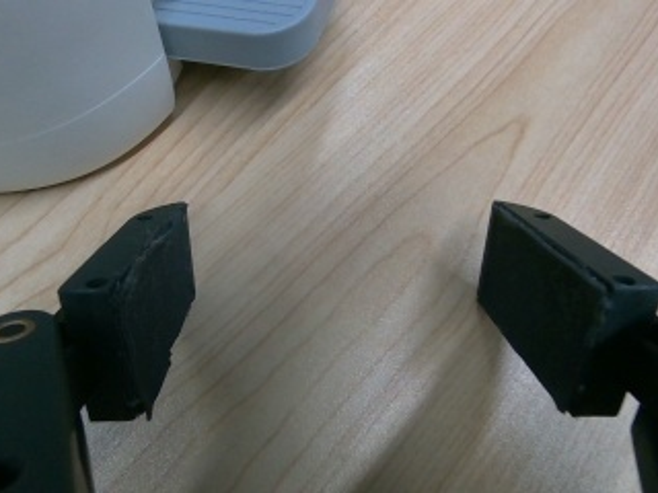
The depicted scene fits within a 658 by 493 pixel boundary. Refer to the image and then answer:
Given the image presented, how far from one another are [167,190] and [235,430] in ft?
0.21

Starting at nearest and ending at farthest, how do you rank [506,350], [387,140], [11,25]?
[11,25]
[506,350]
[387,140]

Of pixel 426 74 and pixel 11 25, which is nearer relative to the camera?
pixel 11 25

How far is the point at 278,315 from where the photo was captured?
103 millimetres

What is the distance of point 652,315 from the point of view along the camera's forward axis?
67 mm

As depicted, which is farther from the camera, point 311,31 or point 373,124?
point 373,124

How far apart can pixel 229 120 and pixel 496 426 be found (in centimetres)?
10.3

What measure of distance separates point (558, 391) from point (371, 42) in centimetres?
11.5

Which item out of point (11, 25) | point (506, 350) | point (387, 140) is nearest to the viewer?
point (11, 25)

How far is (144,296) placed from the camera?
0.07m

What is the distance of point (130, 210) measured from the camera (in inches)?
4.44

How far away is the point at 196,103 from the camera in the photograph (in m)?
0.13

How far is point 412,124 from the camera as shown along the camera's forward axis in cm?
12.9

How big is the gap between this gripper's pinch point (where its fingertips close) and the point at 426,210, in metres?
0.03

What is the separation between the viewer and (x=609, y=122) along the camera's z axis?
5.25 inches

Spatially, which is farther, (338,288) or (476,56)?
(476,56)

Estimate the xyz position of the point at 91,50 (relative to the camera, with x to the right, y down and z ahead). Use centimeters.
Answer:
(-4.9, -4.1, 9.0)

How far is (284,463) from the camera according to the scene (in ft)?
0.29

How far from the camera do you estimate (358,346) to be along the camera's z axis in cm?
10.1

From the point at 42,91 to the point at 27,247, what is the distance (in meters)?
0.04

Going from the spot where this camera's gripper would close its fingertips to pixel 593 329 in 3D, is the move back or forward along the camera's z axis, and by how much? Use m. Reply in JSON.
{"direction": "back", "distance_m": 0.039}

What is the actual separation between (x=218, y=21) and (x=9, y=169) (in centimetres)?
6.1

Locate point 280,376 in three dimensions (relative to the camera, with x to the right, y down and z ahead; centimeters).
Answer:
(-1.1, 2.9, 9.7)

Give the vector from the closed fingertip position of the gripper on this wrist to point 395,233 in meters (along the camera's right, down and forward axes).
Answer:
(0.017, 0.001, 0.006)

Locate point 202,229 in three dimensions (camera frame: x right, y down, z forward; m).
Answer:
(-0.032, -0.004, 0.112)

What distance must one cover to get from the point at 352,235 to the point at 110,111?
0.07 metres

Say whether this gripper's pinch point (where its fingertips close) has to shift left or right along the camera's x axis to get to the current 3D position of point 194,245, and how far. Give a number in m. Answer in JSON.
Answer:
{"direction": "left", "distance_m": 0.033}
